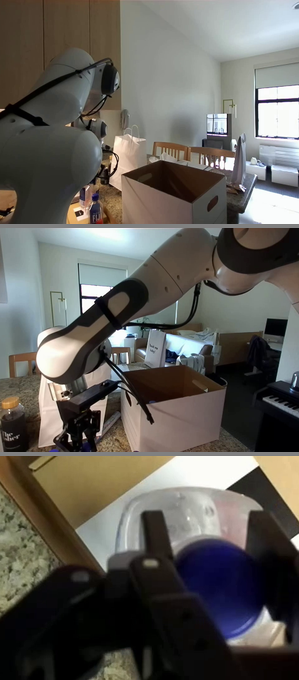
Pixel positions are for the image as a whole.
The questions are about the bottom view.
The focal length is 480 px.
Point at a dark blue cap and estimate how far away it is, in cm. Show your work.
Location: (222, 587)
Opposite edges: (197, 541), (256, 619)
Apparent span = √((256 - 197)² + (619 - 541)²) = 98 px
True span ≈ 2.9 cm
Depth = focal length · true span / apparent span = 480 · 2.9 / 98 = 14.2 cm
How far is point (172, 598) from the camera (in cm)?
10.3
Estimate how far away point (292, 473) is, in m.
0.326
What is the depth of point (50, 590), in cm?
11.3
